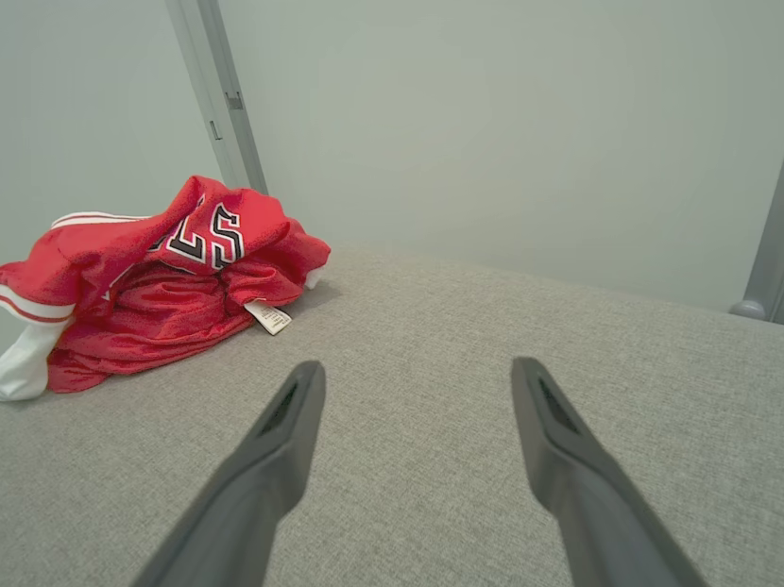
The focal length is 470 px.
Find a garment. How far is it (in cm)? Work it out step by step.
Location: (129, 289)
Edges: (22, 319), (304, 230)
Size in the image = sqrt((304 - 22)**2 + (319 - 230)**2) = 296 px
Actual size ~ 20.1 cm
Depth = focal length * actual size / size in the image = 470 * 20.1 / 296 = 31.9 cm
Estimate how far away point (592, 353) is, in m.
0.294
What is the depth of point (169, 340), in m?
0.342
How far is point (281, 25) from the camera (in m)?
0.815
